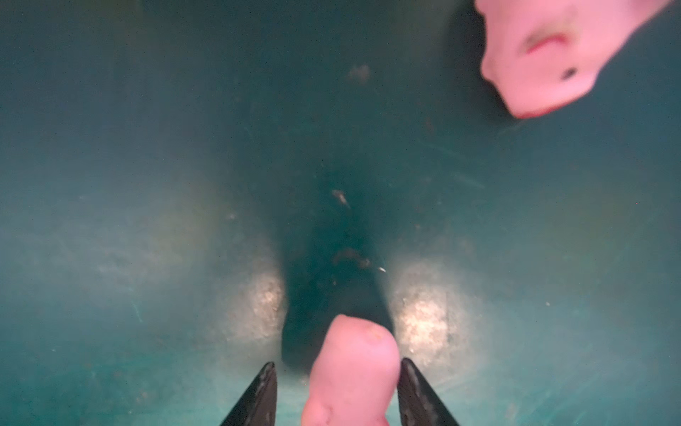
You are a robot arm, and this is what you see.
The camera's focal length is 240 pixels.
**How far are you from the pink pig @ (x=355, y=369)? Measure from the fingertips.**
1.6 centimetres from the fingertips.

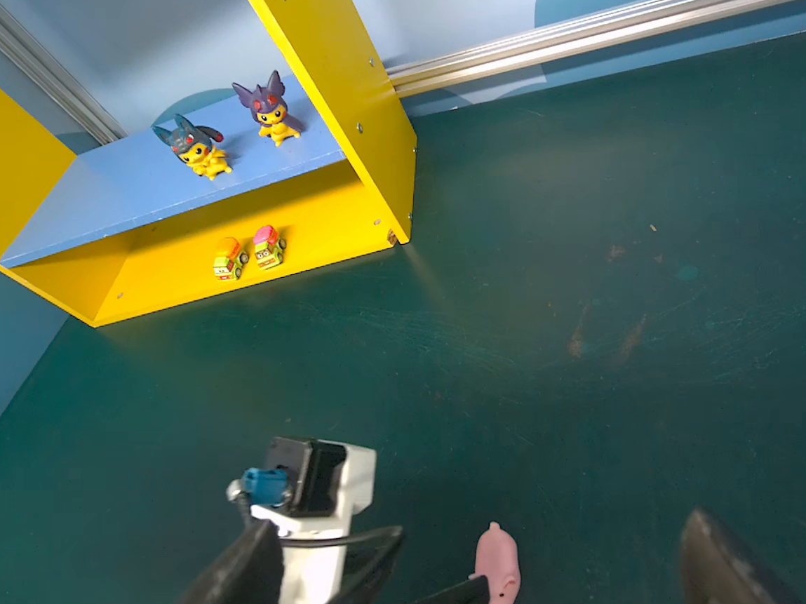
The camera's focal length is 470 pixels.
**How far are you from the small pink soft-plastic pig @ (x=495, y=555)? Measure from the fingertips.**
28.2 centimetres from the fingertips.

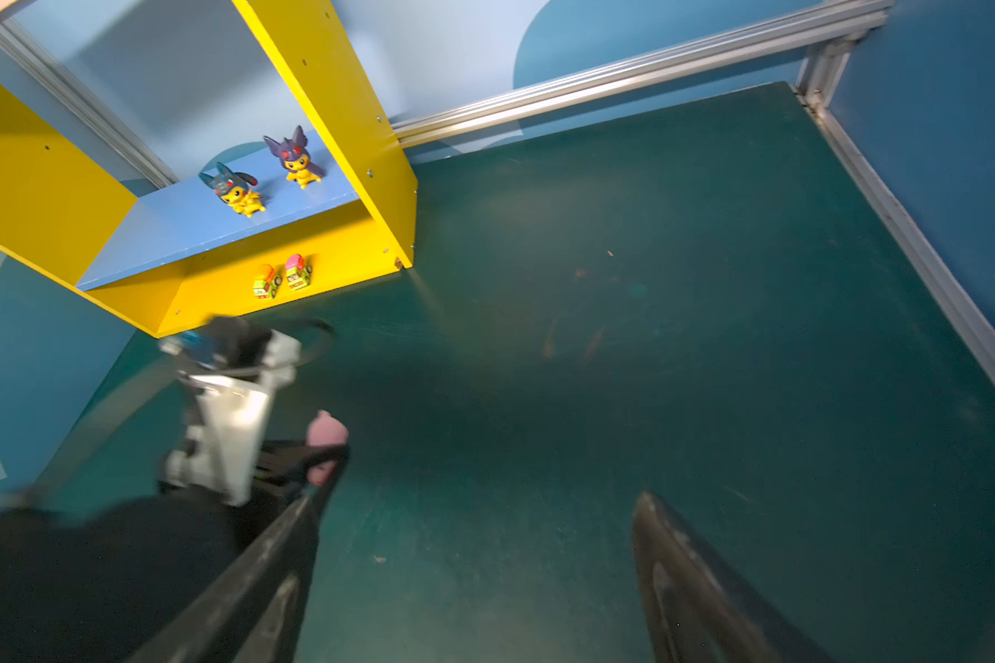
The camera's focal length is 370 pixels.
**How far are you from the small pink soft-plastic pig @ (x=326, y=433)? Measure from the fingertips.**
21.0 centimetres from the fingertips.

